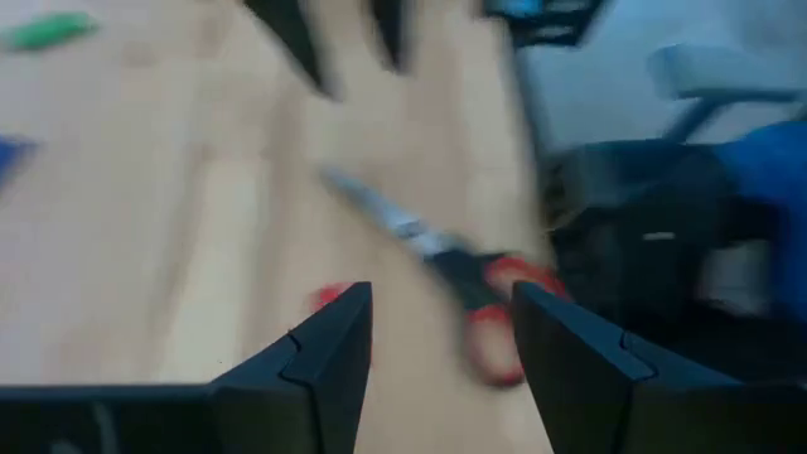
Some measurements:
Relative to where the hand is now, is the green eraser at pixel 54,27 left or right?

left

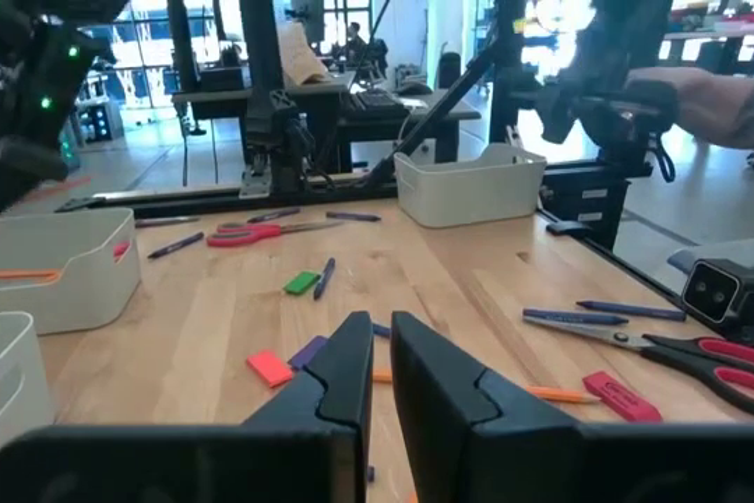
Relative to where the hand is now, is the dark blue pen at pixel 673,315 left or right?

right

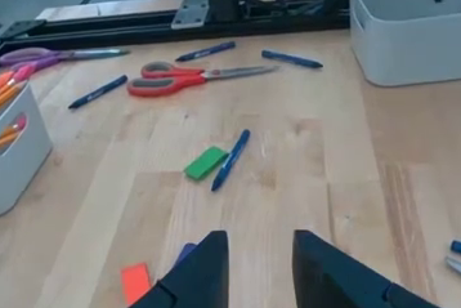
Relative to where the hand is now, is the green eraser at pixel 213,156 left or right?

left

